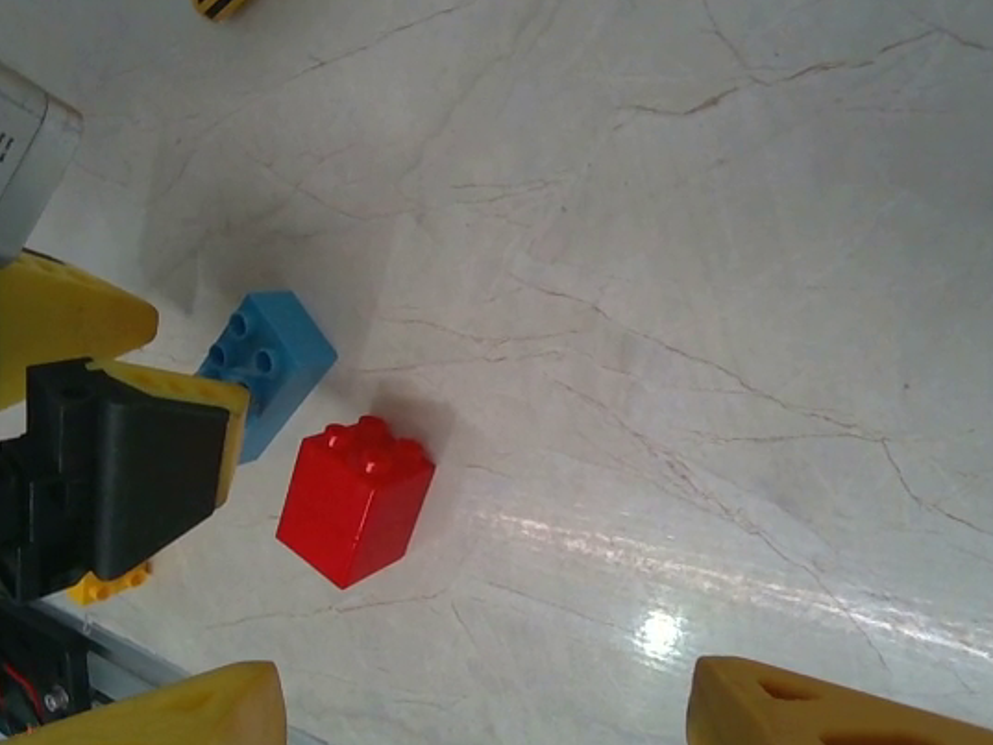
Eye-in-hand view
the red lego left/right of gripper: Left.
forward gripper travel left to the red lego: 4.6 inches.
